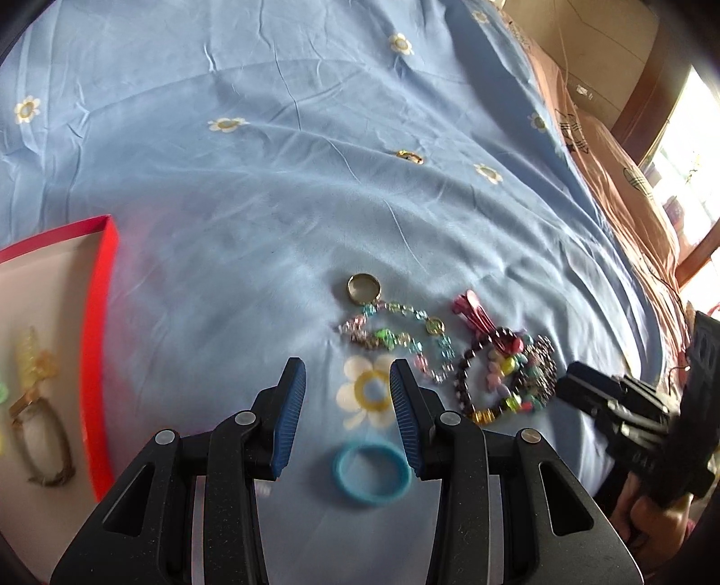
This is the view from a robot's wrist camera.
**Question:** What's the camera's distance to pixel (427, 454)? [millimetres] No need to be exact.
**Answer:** 68 millimeters

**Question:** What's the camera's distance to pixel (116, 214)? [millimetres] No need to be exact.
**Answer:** 170 millimeters

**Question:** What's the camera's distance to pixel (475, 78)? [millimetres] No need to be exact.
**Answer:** 390 millimeters

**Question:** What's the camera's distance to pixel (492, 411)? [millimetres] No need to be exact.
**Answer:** 148 millimeters

